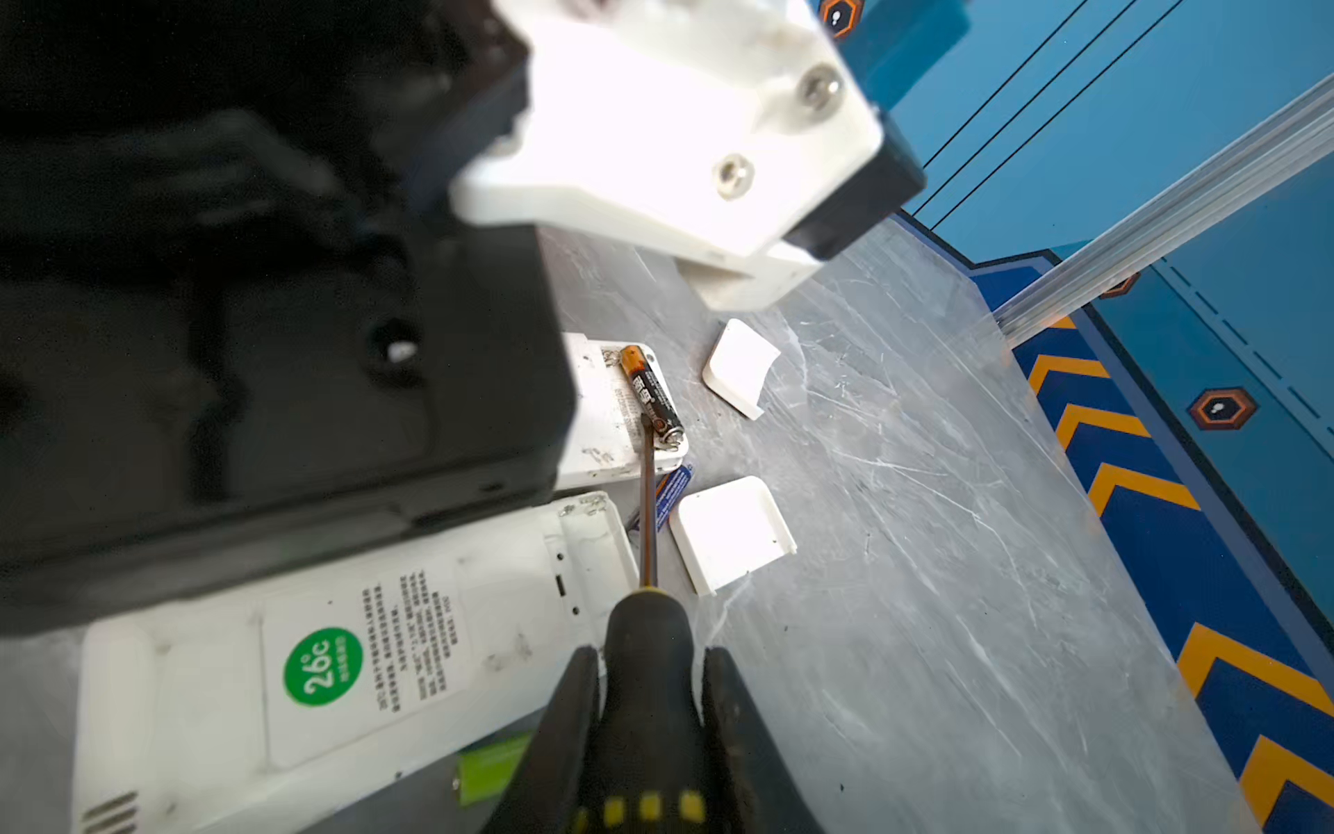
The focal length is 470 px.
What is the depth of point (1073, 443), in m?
0.57
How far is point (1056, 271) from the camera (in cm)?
63.4
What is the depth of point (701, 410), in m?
0.24
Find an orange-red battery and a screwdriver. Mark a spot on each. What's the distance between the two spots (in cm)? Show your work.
Orange-red battery: pixel (669, 429), depth: about 18.1 cm
Screwdriver: pixel (646, 789), depth: about 6.3 cm
Gap across the image: about 4.0 cm
Depth gap = 18.1 - 6.3 = 11.8 cm
Straight-line distance = sqrt(gap across the image^2 + depth gap^2) = sqrt(4.0^2 + 11.8^2) = 12.5 cm
